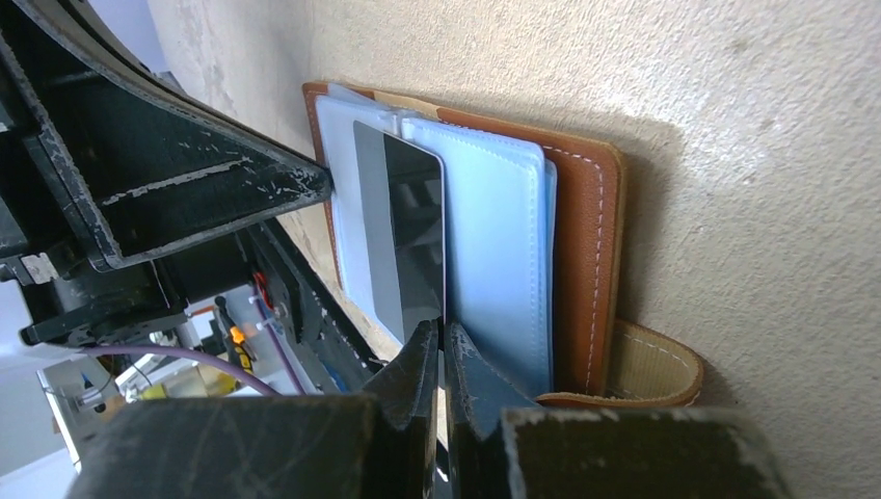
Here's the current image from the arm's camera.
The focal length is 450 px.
Sideways distance, fingertips to the grey credit card?
Roughly 0.4 inches to the left for the grey credit card.
How much approach distance remains between the fingertips and the grey credit card?
I'd say 1.1 inches.
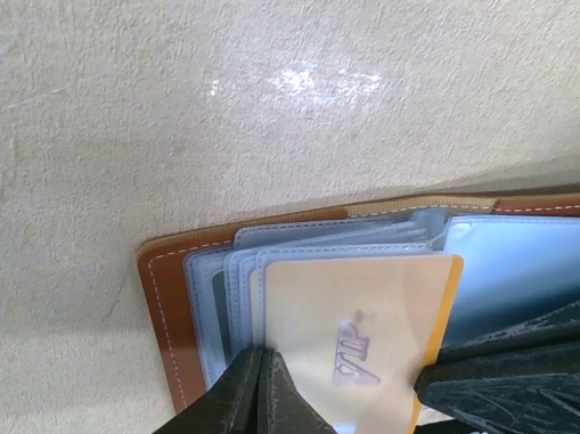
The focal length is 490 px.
Sideways distance, fingertips to the cream credit card?
Roughly 1.1 inches to the right for the cream credit card.
How much approach distance remains between the fingertips and the cream credit card?
I'd say 0.3 inches.
